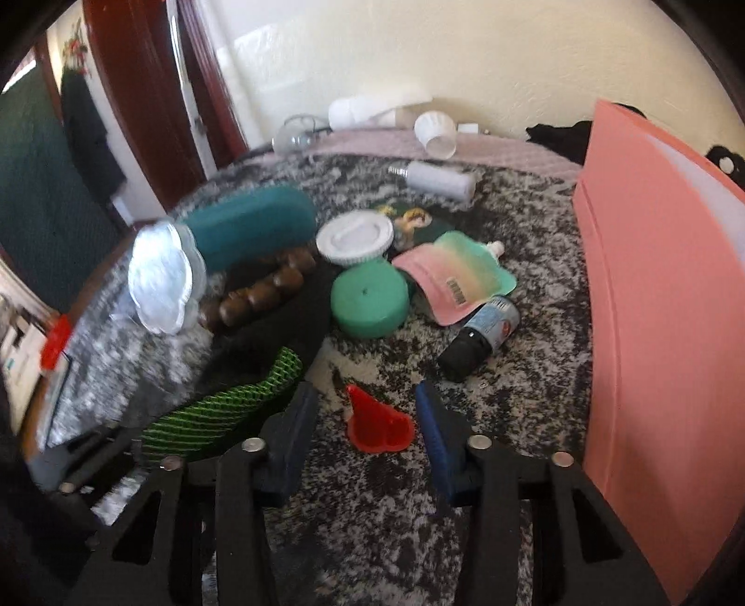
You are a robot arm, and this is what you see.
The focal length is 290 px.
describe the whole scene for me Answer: A two-jawed gripper is reaching over a black and grey speckled surface cluttered with small items. There's a large pink panel on the right, and a pale wall and a reddish-brown door or frame at the back.
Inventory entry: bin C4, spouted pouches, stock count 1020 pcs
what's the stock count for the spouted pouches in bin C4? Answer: The stock count is 1020 pcs.
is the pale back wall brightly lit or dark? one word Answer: Bright
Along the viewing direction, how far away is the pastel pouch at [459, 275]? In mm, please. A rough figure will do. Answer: approx. 190 millimetres
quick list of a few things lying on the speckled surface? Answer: pastel pouch, dark bottle, white lid, red piece
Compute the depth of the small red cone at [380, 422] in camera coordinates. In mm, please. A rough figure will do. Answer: approx. 133 millimetres
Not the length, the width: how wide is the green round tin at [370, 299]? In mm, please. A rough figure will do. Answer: approx. 54 millimetres
